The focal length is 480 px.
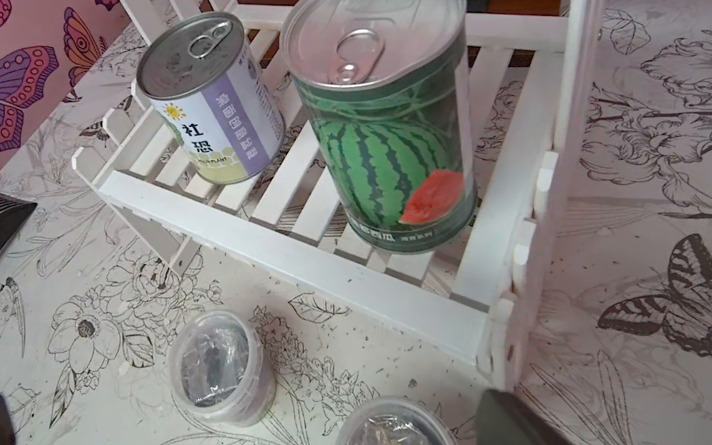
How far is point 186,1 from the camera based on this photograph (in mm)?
371

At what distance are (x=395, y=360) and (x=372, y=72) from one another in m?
0.250

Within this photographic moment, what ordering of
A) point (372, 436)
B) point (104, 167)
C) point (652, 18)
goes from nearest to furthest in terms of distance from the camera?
point (372, 436)
point (104, 167)
point (652, 18)

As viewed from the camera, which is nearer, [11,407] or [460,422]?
[460,422]

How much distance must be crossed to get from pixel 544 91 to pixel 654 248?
0.150 meters

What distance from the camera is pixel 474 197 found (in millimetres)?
276

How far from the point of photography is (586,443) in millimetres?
347

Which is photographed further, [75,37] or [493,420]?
[75,37]

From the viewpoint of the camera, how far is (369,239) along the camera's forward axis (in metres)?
0.278

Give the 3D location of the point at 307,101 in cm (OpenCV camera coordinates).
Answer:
(-2.1, -4.8, 19.9)

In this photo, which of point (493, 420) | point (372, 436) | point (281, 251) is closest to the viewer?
point (493, 420)

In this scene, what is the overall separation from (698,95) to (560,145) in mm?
250

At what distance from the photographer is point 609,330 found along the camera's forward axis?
0.374 m

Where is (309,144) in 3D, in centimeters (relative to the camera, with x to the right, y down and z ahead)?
(-3.3, -5.1, 32.9)

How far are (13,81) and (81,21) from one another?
15.3 centimetres

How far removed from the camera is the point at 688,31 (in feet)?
1.572

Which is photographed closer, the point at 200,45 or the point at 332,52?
the point at 332,52

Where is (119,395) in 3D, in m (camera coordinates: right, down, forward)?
(-0.207, 0.141, 0.411)

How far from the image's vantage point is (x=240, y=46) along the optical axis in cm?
27.0

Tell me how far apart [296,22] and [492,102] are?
154mm

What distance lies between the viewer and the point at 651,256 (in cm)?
39.2

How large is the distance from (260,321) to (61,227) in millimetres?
295

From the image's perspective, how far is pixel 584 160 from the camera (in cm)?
43.8
